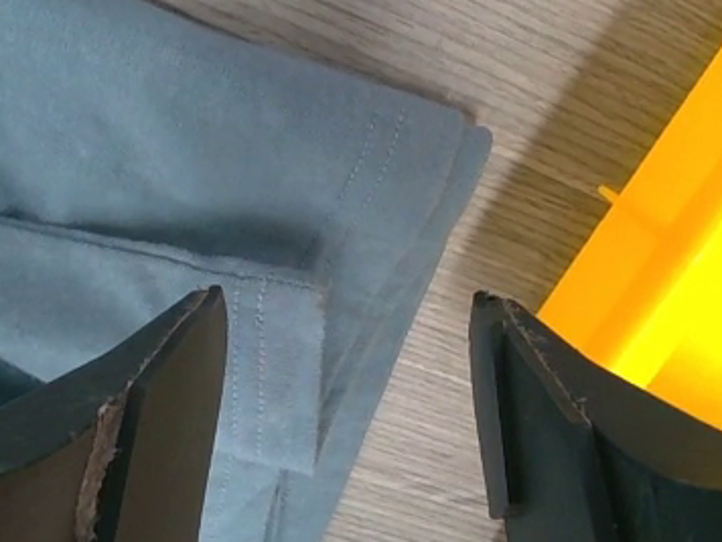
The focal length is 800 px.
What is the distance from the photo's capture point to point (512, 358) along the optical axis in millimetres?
119

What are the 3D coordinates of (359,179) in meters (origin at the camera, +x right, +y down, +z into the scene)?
(0.000, -0.024, 0.204)

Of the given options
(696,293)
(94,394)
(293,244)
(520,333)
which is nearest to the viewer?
(94,394)

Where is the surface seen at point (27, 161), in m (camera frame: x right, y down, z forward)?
(-0.082, -0.027, 0.193)

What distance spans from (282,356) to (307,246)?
30 millimetres

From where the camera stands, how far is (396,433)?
0.24 m

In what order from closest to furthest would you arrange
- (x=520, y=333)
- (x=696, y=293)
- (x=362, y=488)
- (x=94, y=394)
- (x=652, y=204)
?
(x=94, y=394), (x=520, y=333), (x=696, y=293), (x=652, y=204), (x=362, y=488)

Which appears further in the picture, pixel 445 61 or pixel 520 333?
pixel 445 61

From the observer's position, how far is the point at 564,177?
211 millimetres

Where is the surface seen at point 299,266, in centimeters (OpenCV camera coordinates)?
(-1.6, -0.1, 21.1)

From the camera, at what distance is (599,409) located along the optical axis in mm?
91

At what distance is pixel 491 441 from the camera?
0.14 meters

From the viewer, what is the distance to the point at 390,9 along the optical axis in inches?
7.46

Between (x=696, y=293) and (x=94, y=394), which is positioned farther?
(x=696, y=293)

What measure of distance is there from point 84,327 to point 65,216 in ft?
0.10

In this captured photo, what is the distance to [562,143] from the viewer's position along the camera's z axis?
0.21m

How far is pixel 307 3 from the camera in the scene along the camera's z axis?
187 mm

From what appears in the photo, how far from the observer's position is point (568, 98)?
0.20 metres

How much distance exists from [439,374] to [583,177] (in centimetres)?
6.9

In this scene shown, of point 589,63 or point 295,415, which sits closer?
point 589,63

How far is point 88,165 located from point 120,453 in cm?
12.3

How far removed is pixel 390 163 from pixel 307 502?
0.11 metres

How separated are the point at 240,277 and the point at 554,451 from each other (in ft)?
0.41
